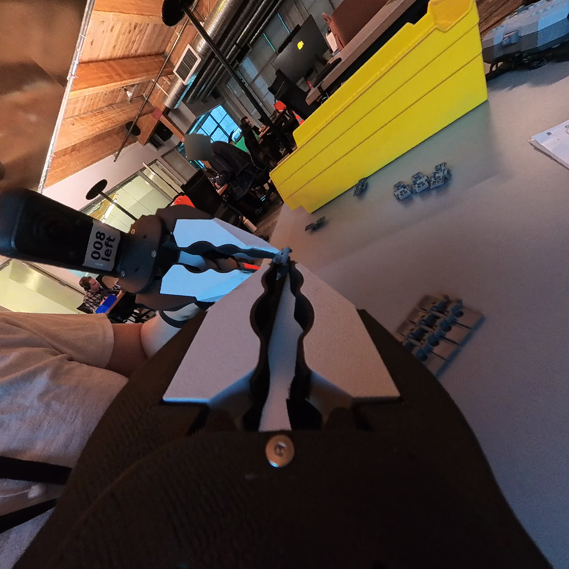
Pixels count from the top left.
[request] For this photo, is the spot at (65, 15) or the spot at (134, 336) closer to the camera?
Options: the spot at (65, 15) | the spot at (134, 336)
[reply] the spot at (134, 336)
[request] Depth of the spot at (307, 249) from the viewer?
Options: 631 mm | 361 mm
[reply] 361 mm
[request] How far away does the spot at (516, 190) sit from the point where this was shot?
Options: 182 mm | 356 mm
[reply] 182 mm
